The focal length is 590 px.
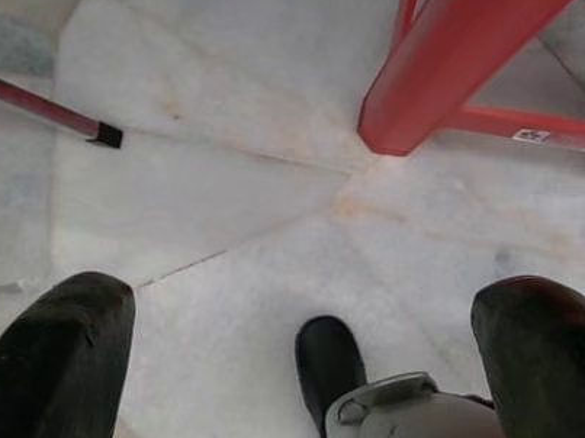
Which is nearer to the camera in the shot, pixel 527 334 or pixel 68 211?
pixel 527 334

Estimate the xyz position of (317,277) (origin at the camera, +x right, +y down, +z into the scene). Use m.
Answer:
(0.027, 0.066, 0.657)

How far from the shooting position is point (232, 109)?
2.222 ft

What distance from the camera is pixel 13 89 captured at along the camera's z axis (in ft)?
1.82

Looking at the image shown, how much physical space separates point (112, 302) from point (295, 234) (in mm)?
575

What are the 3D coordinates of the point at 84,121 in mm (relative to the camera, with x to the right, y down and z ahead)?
(-219, -103, 625)

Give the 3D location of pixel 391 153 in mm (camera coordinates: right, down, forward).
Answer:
(109, -72, 668)

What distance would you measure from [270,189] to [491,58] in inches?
11.40

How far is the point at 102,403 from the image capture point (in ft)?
0.27

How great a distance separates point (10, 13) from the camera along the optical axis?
0.68 meters

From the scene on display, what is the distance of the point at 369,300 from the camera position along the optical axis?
655 millimetres

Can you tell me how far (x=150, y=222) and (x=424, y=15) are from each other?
35.5 centimetres

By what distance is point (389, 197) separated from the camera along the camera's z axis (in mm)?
671

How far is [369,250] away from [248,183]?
0.504 ft

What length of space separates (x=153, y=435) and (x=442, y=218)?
400 millimetres

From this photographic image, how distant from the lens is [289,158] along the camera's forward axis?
0.67 metres

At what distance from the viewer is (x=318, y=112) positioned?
680mm

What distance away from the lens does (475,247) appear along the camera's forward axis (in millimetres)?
668

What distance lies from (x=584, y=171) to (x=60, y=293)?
0.70 m

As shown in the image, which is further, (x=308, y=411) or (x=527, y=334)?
(x=308, y=411)
